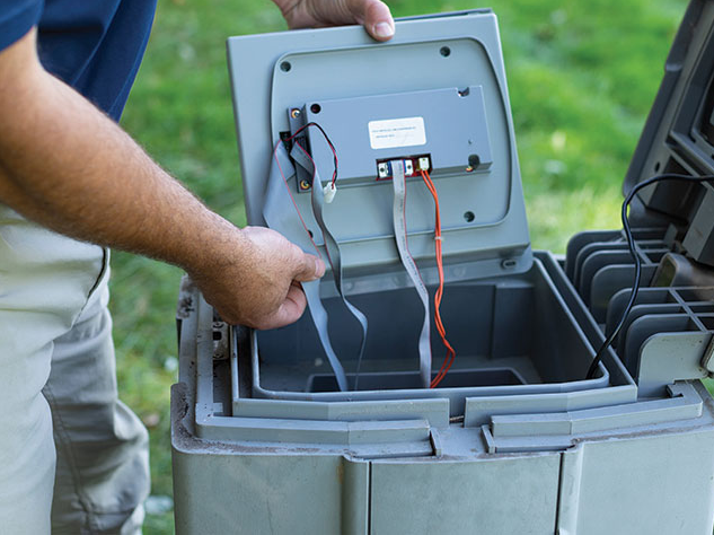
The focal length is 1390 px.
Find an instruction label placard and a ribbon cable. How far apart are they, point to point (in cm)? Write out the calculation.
Instruction label placard: at (397, 133), depth ≈ 127.9 cm
Ribbon cable: at (305, 242), depth ≈ 127.4 cm
Difference in the image plane ≈ 13.0 cm
Depth difference = 127.9 - 127.4 = 0.5 cm
Total distance = √(difference in the image plane² + depth difference²) = √(13.0² + 0.5²) = 13.0 cm
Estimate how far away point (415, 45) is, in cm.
130.4
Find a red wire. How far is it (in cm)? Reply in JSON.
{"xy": [439, 289], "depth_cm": 128.7}
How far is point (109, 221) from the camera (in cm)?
107.0
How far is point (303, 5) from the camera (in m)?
1.473
